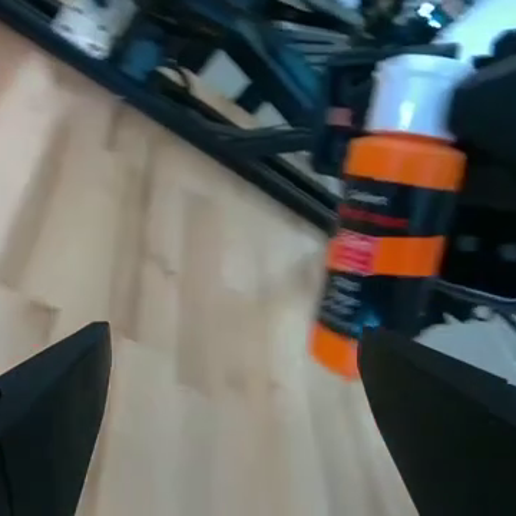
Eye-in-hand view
How far is it, along the gripper's heading, from the fingertips to the bottle at (390,215), in cm?
~4.0cm
The gripper must shift which way to line up with the bottle at (390,215), left or right?
Right
How much up-down offset separates the bottle at (390,215) from the TCP's approach line in the tool frame, in cm?
2.1cm up
